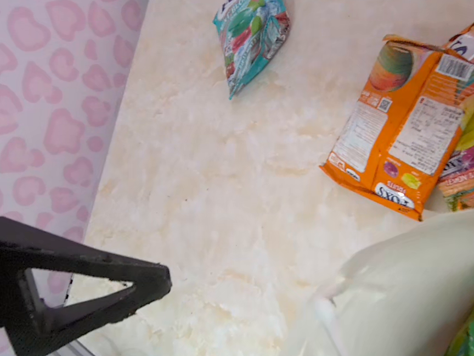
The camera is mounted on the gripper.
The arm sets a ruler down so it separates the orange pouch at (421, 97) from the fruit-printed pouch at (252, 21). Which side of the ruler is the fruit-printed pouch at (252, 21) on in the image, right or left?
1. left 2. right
1

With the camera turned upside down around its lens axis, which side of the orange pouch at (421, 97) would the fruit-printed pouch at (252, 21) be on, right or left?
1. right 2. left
1

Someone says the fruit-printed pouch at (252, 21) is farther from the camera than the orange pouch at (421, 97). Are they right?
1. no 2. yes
2

